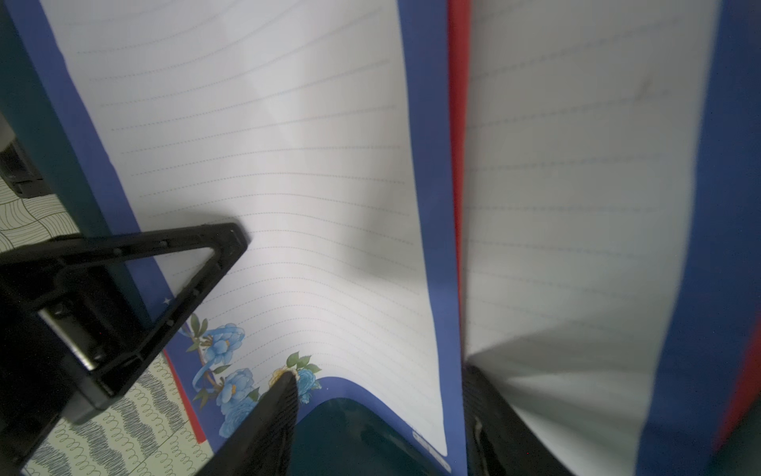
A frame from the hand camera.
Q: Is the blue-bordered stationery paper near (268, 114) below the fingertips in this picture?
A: no
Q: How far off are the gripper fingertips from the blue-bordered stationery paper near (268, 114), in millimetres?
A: 99
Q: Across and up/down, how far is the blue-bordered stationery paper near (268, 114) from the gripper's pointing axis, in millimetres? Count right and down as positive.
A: -40, -80
